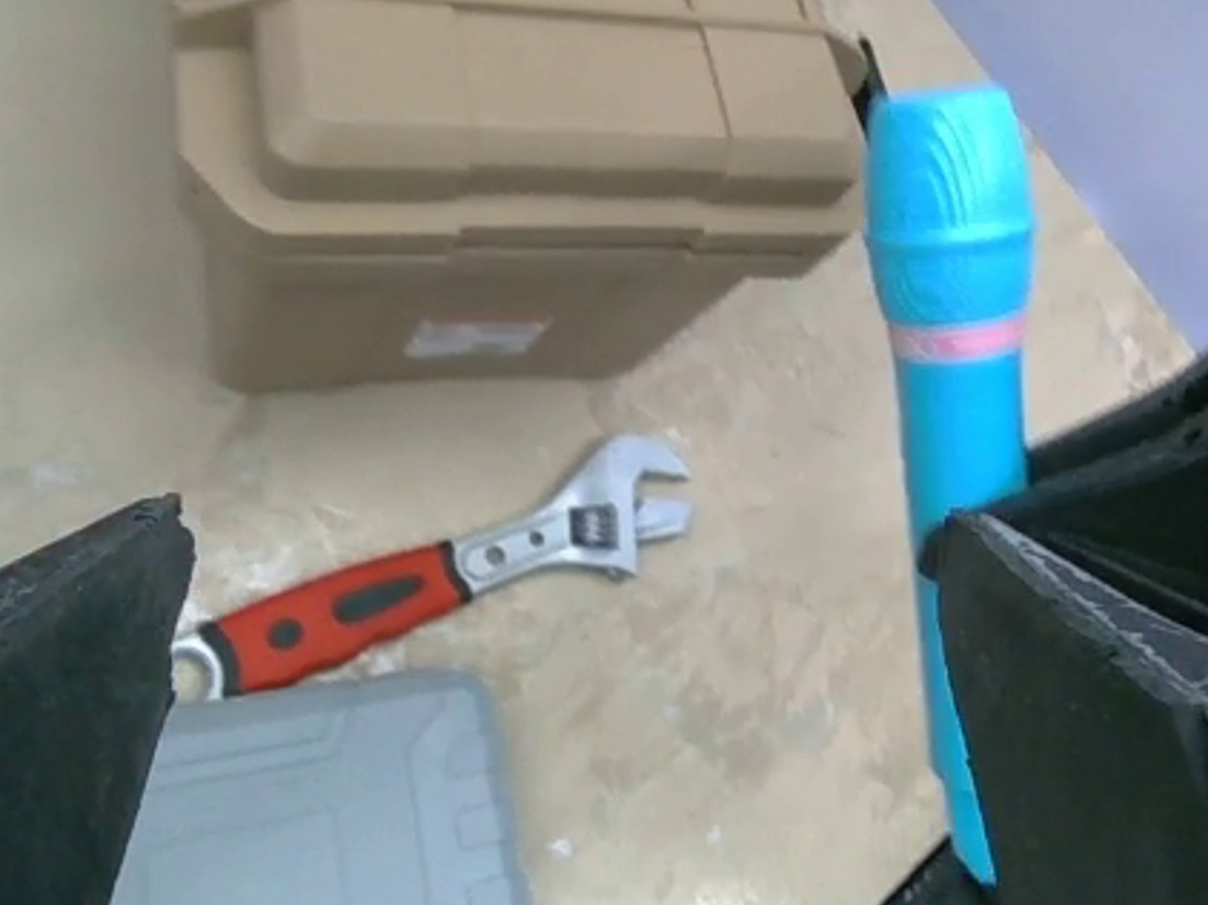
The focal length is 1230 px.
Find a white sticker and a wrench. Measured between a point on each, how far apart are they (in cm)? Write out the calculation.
White sticker: at (447, 336), depth ≈ 51.2 cm
Wrench: at (304, 628), depth ≈ 48.7 cm
Gap across the image ≈ 12.7 cm
Depth gap = 51.2 - 48.7 = 2.5 cm
Distance = sqrt(gap across the image^2 + depth gap^2) = sqrt(12.7^2 + 2.5^2) = 12.9 cm
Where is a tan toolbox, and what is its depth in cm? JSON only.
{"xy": [516, 75], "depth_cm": 38.5}
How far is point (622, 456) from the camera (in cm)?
57.5
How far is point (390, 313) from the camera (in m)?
0.468
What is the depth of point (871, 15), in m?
0.799
